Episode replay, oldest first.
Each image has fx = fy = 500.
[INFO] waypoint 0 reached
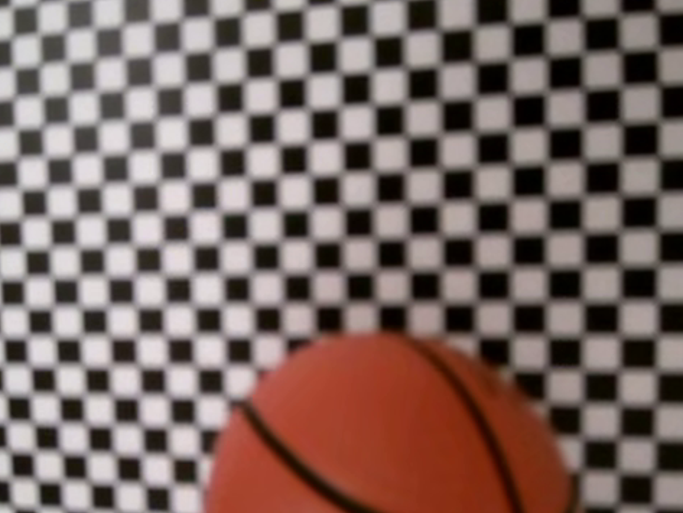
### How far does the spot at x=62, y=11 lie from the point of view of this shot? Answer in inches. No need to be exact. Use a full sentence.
From the lens, the spot at x=62, y=11 is about 4 in away.

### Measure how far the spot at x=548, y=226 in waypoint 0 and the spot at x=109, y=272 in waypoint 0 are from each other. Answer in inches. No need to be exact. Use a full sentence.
The spot at x=548, y=226 in waypoint 0 and the spot at x=109, y=272 in waypoint 0 sit about 4 in from each other.

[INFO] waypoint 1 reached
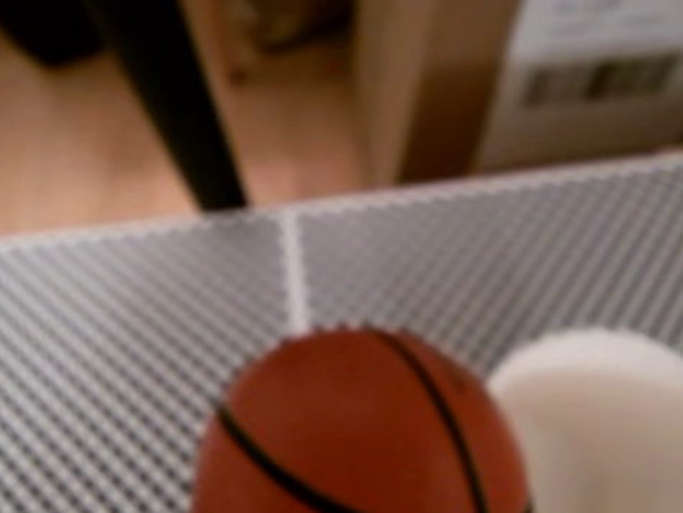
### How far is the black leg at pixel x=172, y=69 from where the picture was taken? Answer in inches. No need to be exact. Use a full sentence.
The distance between the lens and the black leg at pixel x=172, y=69 is 7 in.

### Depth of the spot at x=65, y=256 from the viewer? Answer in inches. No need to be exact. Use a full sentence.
The z-distance from the camera to the spot at x=65, y=256 is 11 in.

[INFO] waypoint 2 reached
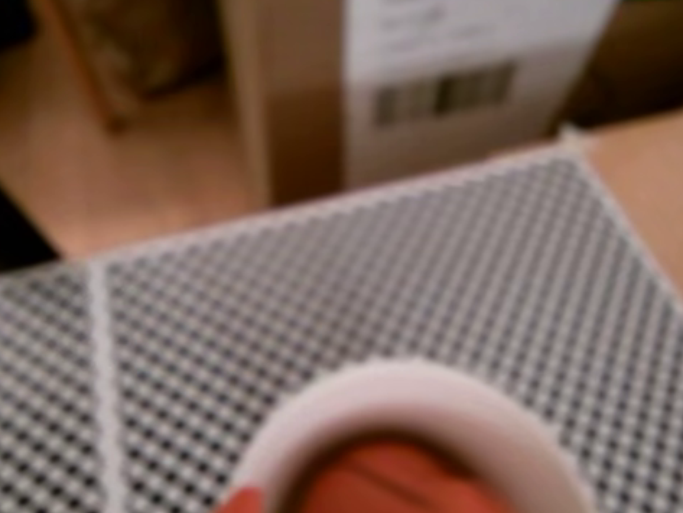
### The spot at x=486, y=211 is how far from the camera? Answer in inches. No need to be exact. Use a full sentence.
Measured from the camera, the spot at x=486, y=211 is 10 in away.

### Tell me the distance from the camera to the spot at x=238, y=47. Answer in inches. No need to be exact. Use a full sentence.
The spot at x=238, y=47 sits 19 in from the camera.

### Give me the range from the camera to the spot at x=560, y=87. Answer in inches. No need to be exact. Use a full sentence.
The camera depth at the spot at x=560, y=87 is 18 in.

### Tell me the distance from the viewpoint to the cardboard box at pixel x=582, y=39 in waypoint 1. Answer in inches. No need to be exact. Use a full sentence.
Along the camera's viewing axis, the cardboard box at pixel x=582, y=39 in waypoint 1 is 15 in out.

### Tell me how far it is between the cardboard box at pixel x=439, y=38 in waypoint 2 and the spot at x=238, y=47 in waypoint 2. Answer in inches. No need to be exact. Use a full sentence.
The estimated distance from the spot at x=238, y=47 in waypoint 2 to the cardboard box at pixel x=439, y=38 in waypoint 2 is 8 in.

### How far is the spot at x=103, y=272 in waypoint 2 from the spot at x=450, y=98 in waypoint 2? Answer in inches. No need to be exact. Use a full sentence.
Going straight from the spot at x=103, y=272 in waypoint 2 to the spot at x=450, y=98 in waypoint 2 covers 12 in.

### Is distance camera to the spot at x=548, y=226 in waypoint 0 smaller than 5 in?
yes

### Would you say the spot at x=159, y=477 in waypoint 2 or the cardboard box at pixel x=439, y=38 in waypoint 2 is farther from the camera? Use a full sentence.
Between the spot at x=159, y=477 in waypoint 2 and the cardboard box at pixel x=439, y=38 in waypoint 2, the greater distance from the camera belongs to the cardboard box at pixel x=439, y=38 in waypoint 2.

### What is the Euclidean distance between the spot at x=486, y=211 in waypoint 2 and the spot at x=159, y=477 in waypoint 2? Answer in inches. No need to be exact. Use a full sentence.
From the spot at x=486, y=211 in waypoint 2 to the spot at x=159, y=477 in waypoint 2 it is 8 in.

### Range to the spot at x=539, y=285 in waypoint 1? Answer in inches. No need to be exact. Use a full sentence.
Relative to the camera, the spot at x=539, y=285 in waypoint 1 sits at a depth of 11 in.

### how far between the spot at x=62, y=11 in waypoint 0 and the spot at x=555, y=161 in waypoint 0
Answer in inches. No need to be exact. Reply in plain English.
Straight-line distance, the spot at x=62, y=11 in waypoint 0 to the spot at x=555, y=161 in waypoint 0: 4 in.

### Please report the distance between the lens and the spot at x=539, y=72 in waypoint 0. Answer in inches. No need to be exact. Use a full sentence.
Seen from the camera, the spot at x=539, y=72 in waypoint 0 lies at a depth of 4 in.

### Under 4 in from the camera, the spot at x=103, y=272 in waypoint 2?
no

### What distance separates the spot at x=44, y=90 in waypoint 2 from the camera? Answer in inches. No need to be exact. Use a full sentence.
The distance between the lens and the spot at x=44, y=90 in waypoint 2 is 38 in.

